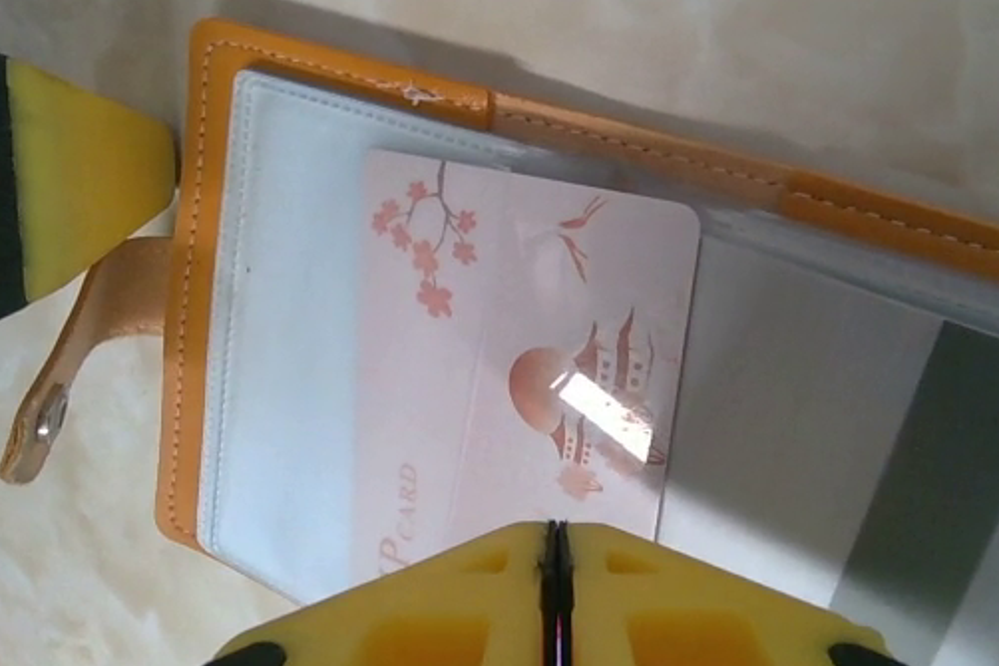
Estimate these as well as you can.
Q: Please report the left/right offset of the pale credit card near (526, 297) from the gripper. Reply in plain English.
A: 5 millimetres left to line up with the pale credit card.
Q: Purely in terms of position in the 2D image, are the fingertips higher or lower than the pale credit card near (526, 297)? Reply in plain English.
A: The fingertips are lower in the 2D image.
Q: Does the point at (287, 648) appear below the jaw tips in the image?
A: Yes.
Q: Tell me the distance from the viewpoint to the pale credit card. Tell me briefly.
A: I'd say 114 millimetres.
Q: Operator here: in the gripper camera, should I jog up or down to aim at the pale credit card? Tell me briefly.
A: I'd say up.
